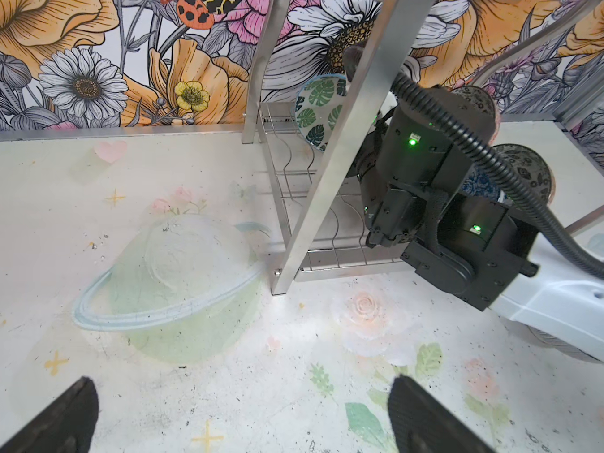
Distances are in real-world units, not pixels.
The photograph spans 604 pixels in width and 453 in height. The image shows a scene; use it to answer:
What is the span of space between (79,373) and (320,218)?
0.305 meters

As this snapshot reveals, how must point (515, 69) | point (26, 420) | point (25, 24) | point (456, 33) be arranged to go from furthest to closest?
point (515, 69) → point (456, 33) → point (25, 24) → point (26, 420)

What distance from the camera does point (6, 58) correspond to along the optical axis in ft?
1.182

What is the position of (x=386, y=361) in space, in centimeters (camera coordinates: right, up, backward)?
(9.8, -15.5, -39.8)

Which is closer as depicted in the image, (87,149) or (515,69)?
(87,149)

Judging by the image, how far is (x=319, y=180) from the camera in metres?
0.233

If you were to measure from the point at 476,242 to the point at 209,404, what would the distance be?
29.5 centimetres

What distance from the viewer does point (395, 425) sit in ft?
0.337

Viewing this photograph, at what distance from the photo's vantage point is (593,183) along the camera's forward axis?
686 millimetres

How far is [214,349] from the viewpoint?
1.141ft

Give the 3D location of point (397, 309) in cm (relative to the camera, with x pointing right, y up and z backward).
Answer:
(12.2, -10.4, -43.8)

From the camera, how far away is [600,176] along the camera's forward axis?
0.701m

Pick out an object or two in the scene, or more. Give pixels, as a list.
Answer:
- green leaf bowl [318, 110]

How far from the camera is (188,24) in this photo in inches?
16.20

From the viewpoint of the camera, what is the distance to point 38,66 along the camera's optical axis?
383mm

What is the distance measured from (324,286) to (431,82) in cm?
45.5

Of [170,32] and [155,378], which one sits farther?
[170,32]

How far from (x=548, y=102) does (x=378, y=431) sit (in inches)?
31.15
